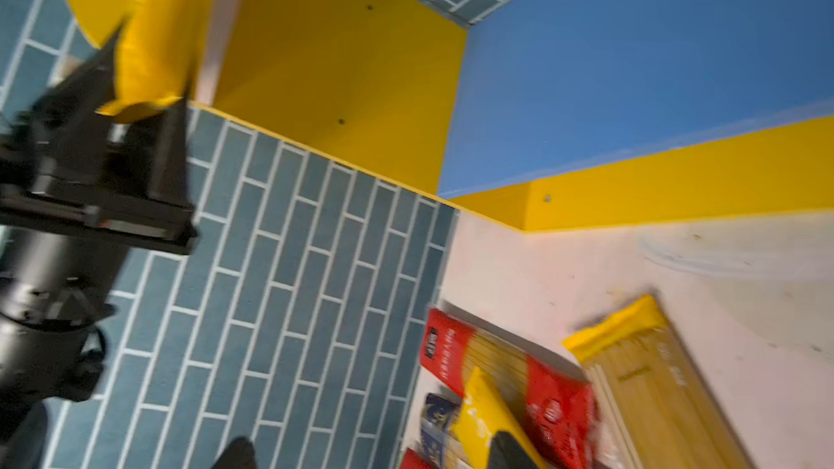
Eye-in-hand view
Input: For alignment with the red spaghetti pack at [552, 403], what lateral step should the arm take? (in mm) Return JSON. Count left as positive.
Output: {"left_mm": -185}
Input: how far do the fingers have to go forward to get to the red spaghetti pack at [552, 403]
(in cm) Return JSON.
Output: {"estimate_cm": 22.7}
